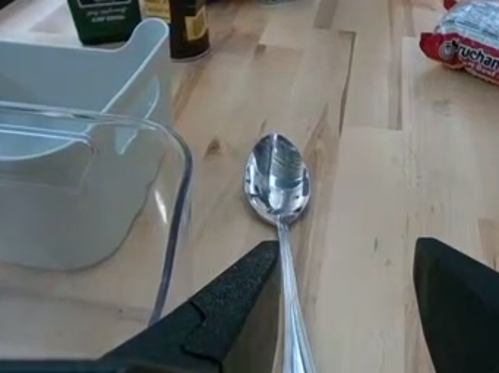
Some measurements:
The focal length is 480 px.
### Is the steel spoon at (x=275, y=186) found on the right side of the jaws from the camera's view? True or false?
false

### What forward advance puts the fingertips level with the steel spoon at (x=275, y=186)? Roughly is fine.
The steel spoon at (x=275, y=186): 0.16 meters.

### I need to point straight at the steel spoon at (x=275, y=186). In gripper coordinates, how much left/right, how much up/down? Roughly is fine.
You'd move 0.03 meters left and 0.04 meters down.

